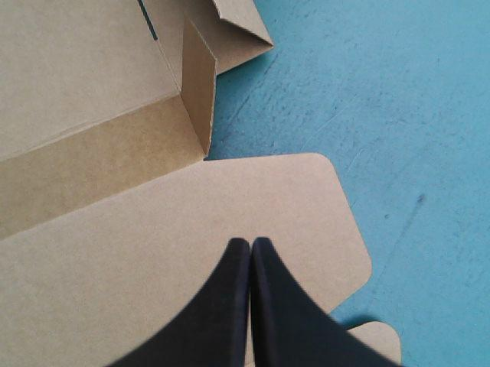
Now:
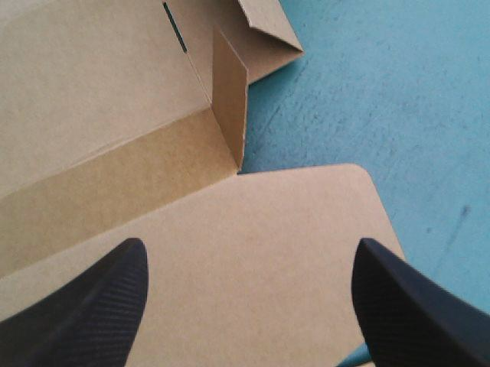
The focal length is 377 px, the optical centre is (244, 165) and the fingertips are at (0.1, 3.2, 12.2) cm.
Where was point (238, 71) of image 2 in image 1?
[207, 61]
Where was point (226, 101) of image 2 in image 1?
[195, 89]
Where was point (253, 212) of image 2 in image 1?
[219, 197]
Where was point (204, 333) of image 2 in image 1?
[167, 312]
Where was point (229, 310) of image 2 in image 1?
[192, 289]
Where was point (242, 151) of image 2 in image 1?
[209, 138]
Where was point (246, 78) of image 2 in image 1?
[215, 68]
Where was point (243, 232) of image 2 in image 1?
[208, 215]
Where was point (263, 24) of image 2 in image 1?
[234, 17]
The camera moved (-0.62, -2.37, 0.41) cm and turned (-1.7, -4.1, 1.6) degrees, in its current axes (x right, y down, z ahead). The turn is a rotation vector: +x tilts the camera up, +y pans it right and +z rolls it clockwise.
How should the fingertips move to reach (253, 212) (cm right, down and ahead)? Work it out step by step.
Same point in image 1: (219, 197)
Lens distortion: small
Corrected for the turn = (219, 197) rotated by (1.7, 4.1, -1.6) degrees = (247, 186)
Parallax in y = 186 - 212 = -26 px
Pixels from centre = 186 - 165 = 21 px
Depth = (focal length * move down - pixels from centre * move ahead) / parallax = (377 * (-2.37) - 21 * 0.41) / (-26) = (-893.49 - 8.61) / (-26) = -902.1 / (-26) = 34.7 cm
Right of the camera = (x - centre x) * depth / focal length = (253 - 244) * 34.7 / 377 = 0.8 cm
Down from the camera = (y - centre y) * depth / focal length = (212 - 165) * 34.7 / 377 = 4.3 cm
From the fingertips = (right, down, depth) - fingertips = (0.8, 4.3, 34.7) - (0.1, 3.2, 12.2) = (0.7, 1.1, 22.5) cm
Would the fingertips close on that exact spot? no
